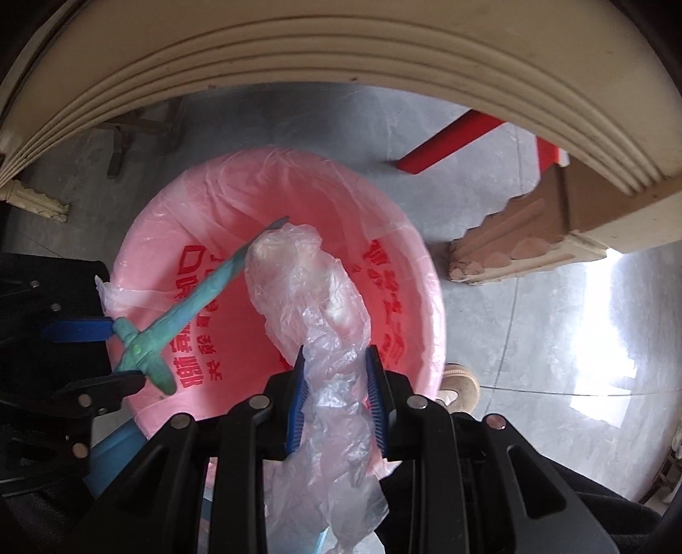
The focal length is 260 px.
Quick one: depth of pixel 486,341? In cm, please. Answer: 40.1
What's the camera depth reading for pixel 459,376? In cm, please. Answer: 35.1
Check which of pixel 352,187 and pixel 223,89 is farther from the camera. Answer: pixel 223,89
